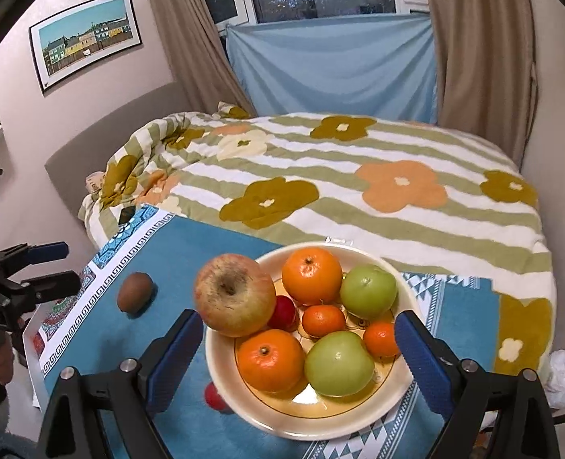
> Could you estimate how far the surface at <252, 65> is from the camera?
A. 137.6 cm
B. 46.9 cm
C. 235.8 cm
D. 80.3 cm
A. 137.6 cm
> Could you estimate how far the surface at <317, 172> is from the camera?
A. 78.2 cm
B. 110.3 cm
A. 78.2 cm
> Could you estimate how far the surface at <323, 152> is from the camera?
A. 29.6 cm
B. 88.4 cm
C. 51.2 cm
B. 88.4 cm
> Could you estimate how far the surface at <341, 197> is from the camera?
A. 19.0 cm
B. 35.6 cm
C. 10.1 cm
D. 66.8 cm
D. 66.8 cm
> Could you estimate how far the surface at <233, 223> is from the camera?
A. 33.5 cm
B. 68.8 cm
B. 68.8 cm
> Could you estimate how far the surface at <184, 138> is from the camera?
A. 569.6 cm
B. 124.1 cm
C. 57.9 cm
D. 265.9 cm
B. 124.1 cm
